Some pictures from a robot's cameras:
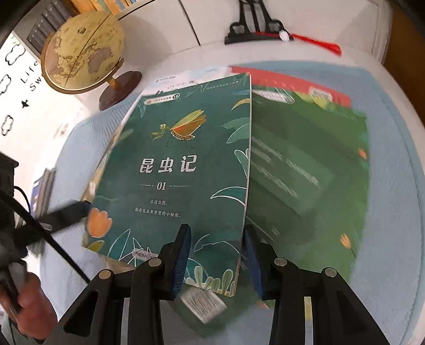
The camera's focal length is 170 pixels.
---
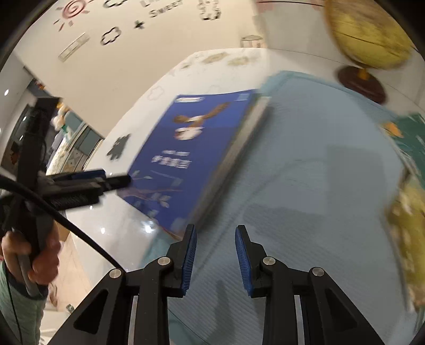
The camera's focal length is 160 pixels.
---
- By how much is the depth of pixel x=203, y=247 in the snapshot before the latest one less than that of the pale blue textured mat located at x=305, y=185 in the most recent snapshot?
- 3.7 cm
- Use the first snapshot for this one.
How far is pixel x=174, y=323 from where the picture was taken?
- 10.8 cm
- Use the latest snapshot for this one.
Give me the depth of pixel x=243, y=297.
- 13.2 cm
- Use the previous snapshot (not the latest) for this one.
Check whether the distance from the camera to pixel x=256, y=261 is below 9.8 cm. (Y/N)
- Y
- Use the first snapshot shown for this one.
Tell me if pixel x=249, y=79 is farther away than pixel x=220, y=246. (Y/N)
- Y
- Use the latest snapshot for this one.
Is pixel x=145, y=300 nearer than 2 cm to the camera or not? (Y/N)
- N
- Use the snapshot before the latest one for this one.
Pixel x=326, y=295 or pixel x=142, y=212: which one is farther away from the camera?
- Pixel x=142, y=212
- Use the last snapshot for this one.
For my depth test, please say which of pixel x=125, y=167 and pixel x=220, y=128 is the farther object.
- Pixel x=125, y=167
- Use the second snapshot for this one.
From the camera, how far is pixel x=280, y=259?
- 13.7 cm
